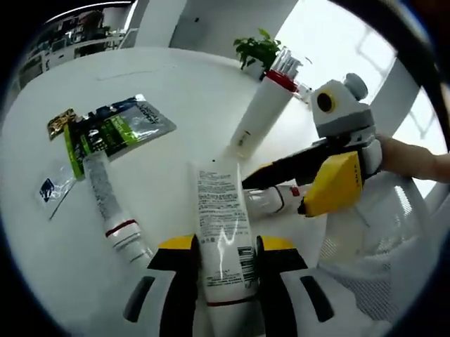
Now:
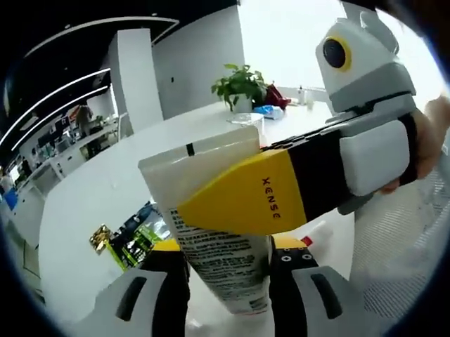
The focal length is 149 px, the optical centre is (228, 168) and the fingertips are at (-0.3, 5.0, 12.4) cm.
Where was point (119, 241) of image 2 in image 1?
[82, 126]
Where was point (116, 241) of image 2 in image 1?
[79, 126]
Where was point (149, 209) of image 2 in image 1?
[131, 104]
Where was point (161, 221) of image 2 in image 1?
[142, 118]
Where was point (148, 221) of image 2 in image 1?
[125, 113]
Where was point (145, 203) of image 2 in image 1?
[128, 98]
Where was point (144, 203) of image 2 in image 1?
[127, 98]
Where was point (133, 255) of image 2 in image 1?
[91, 145]
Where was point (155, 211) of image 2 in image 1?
[139, 108]
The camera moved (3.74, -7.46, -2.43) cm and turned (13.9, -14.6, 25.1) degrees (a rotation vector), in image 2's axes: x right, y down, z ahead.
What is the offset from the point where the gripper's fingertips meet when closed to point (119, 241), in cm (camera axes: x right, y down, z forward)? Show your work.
In image 1: (82, 126)
Lens distortion: too large to triangulate
Depth by eye ≈ 20.1 cm
Right of the camera ≈ -20.8 cm
Down from the camera ≈ 13.8 cm
From the fingertips = (right, down, depth) − fingertips = (-20.8, 13.8, 20.1) − (-0.3, 5.0, 12.4) = (-20.5, 8.8, 7.7) cm
Between the fingers? no
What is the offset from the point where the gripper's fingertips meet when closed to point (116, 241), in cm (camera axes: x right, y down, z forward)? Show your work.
In image 1: (79, 126)
Lens distortion: too large to triangulate
Depth by eye ≈ 19.9 cm
Right of the camera ≈ -21.5 cm
Down from the camera ≈ 14.1 cm
From the fingertips = (right, down, depth) − fingertips = (-21.5, 14.1, 19.9) − (-0.3, 5.0, 12.4) = (-21.2, 9.1, 7.5) cm
Between the fingers? no
